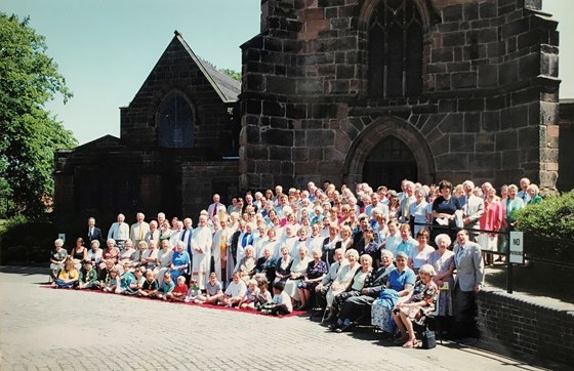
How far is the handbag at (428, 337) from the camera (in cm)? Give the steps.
Opposite edges: (427, 328), (427, 349)
True size ≈ 32.2 cm
Size in pixels = 349 - 328 = 21 px
Focal length ≈ 680 px
Distance from the camera = focal length × true size / size in pixels = 680 × 32.2 / 21 = 1042.7 cm
